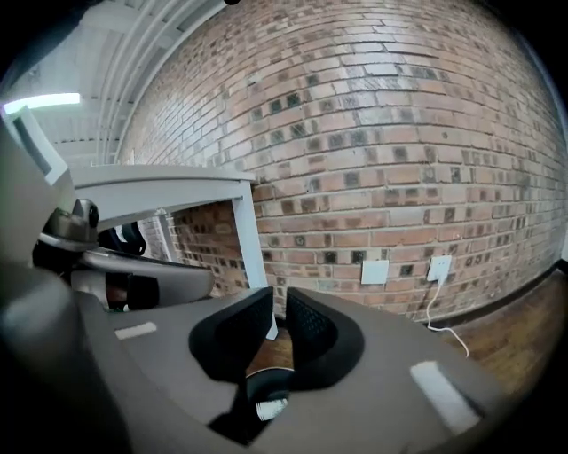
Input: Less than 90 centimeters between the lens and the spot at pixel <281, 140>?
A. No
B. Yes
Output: B.
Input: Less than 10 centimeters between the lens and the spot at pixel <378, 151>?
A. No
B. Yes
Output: A.
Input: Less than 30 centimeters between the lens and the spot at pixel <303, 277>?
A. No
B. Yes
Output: A.
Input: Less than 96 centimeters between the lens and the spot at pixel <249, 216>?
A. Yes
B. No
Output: A.
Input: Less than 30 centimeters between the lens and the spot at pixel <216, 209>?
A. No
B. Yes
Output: A.
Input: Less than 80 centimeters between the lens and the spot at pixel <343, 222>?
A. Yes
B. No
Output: A.
